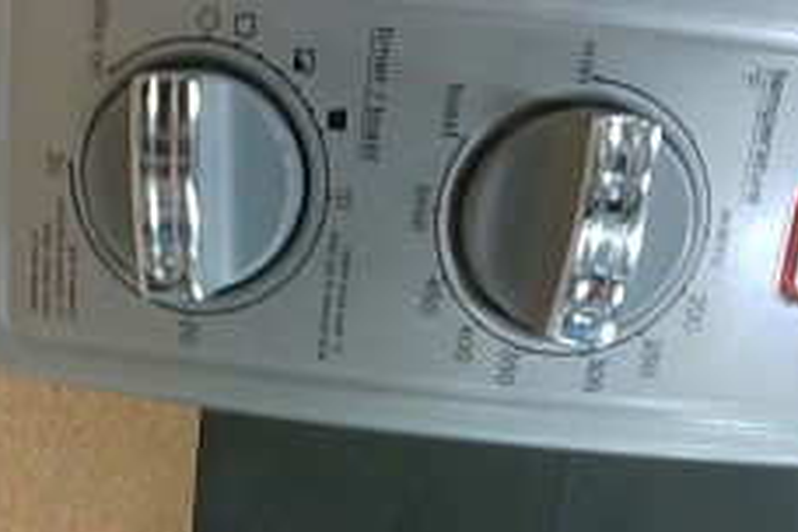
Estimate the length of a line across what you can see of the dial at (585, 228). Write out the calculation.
Real span ≈ 3.7 cm
Edge pixels: (455, 212), (691, 241)
Span in the image = √((691 − 455)² + (241 − 212)²) = 238 px
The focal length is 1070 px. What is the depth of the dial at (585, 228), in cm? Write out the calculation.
Depth = focal length × real span ÷ span in the image = 1070 × 3.7 ÷ 238 = 16.6 cm
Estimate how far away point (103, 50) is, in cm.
17.4
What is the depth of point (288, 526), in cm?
57.6
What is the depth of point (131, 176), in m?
0.174
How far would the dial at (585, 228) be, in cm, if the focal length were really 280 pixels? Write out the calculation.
Depth = focal length × real span ÷ span in the image = 280 × 3.7 ÷ 238 = 4.4 cm
